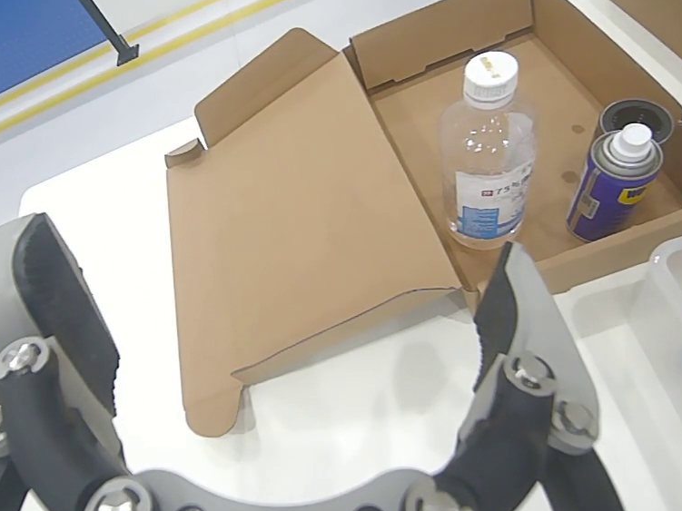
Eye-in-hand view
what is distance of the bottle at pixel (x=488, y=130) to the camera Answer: 11.0 in
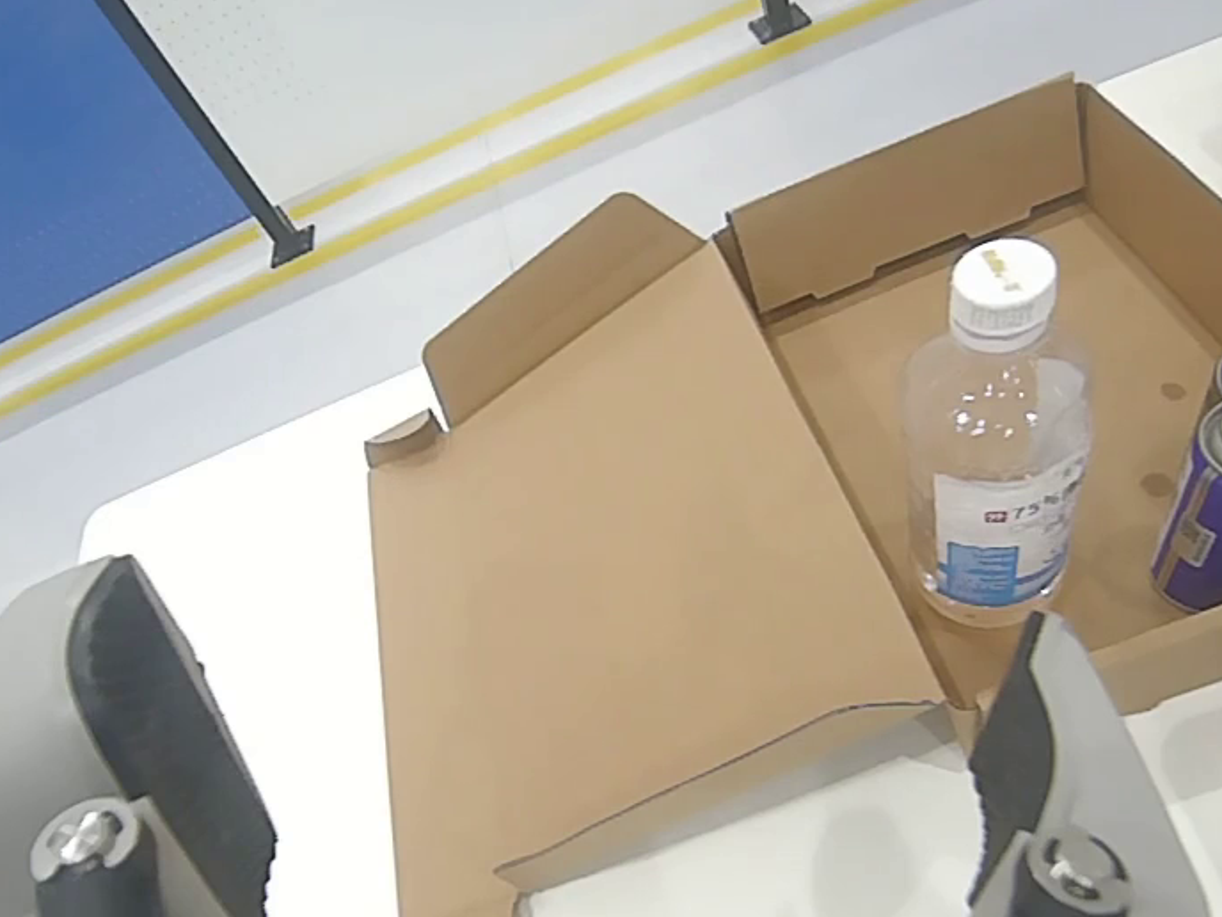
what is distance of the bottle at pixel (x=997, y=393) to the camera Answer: 10.9 in
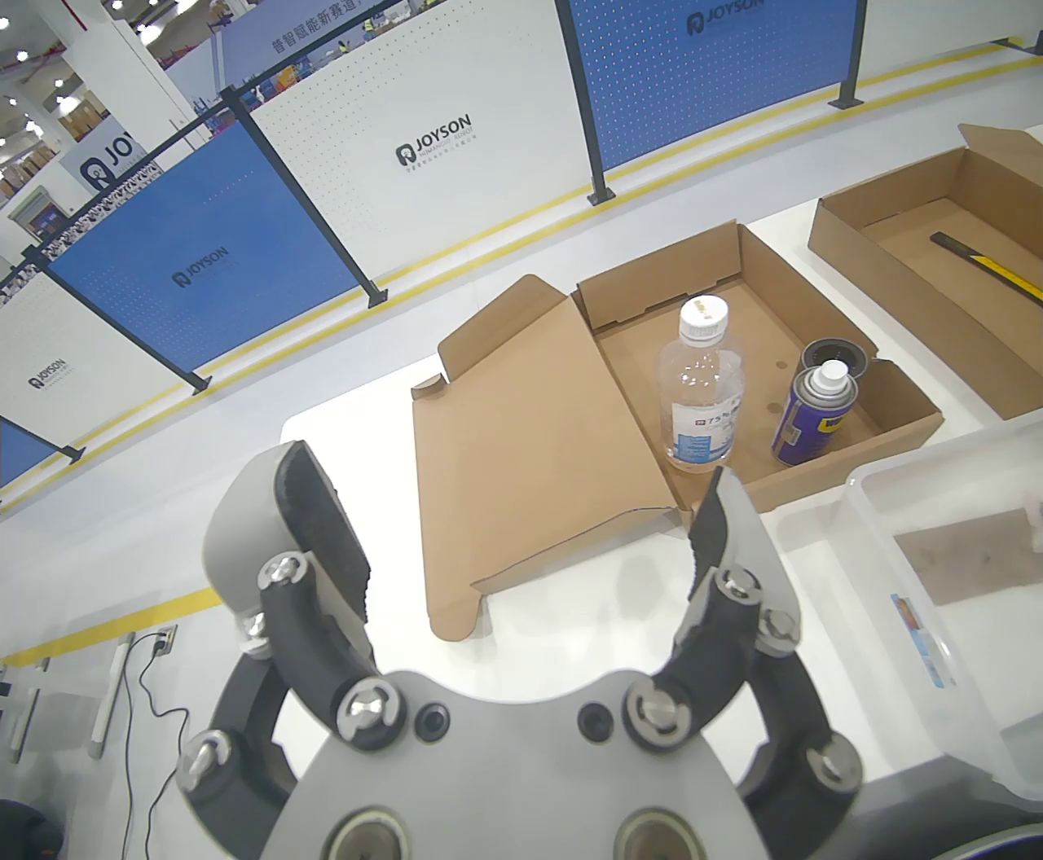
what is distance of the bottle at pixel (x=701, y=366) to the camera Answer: 10.9 in
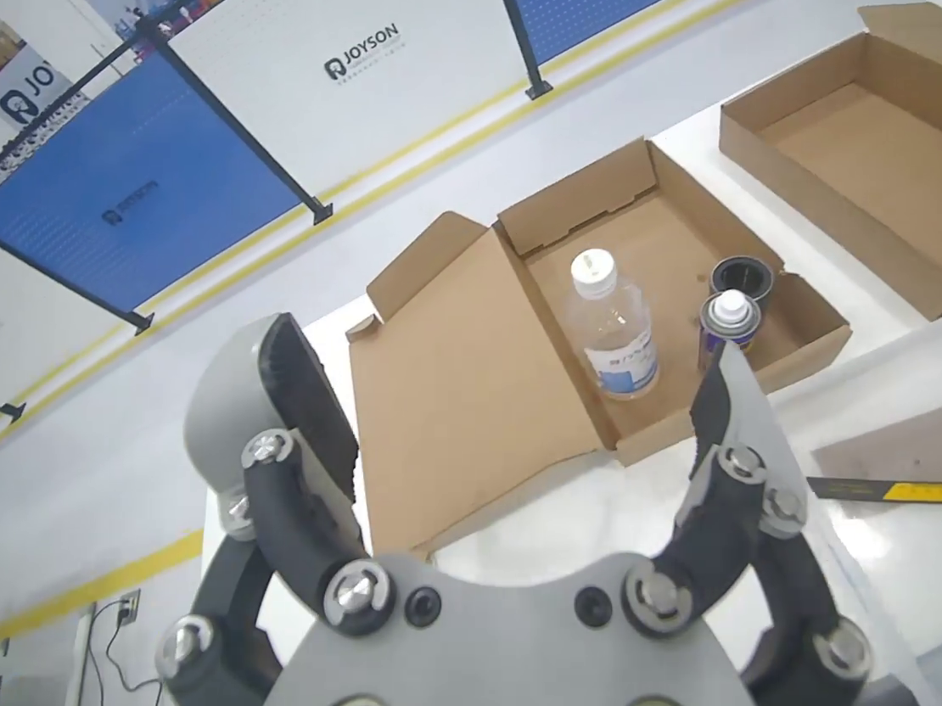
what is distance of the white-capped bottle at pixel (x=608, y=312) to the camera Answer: 11.7 in
